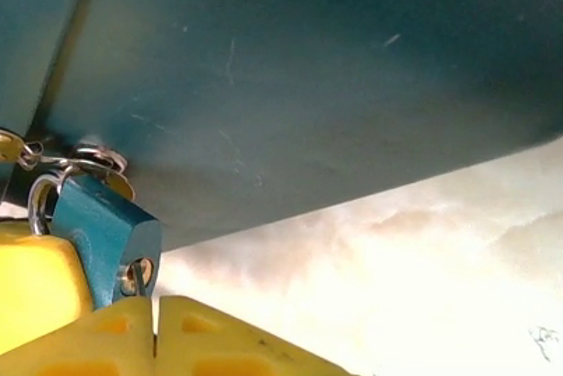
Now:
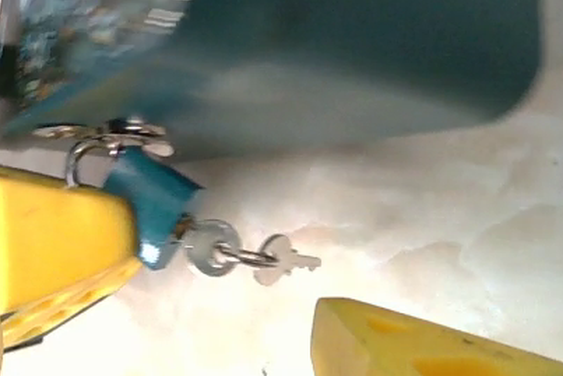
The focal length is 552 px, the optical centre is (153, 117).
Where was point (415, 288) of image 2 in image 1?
[533, 270]
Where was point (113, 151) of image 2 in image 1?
moved
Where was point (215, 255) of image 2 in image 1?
moved
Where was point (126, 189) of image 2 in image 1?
moved
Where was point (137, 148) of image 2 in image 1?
moved
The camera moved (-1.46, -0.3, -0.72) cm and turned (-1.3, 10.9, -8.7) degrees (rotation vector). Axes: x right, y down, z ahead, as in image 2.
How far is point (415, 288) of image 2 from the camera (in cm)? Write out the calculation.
In image 1: (533, 270)
Lens distortion: small
Without the rotation = (533, 270) rotated by (1.3, -10.9, 8.7) degrees = (370, 285)
Parallax in x = 370 − 415 = -45 px
Pixels from centre = 370 − 153 = 217 px
Depth = (focal length × move right − pixels from centre × move ahead) / parallax = (552 × (-1.46) − 217 × (-0.72)) / (-45) = (-805.92 − (-156.24)) / (-45) = -649.68 / (-45) = 14.4 cm
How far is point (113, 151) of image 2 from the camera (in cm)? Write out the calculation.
In image 1: it moved, so can't triangulate
Estimated depth ≈ 15.1 cm
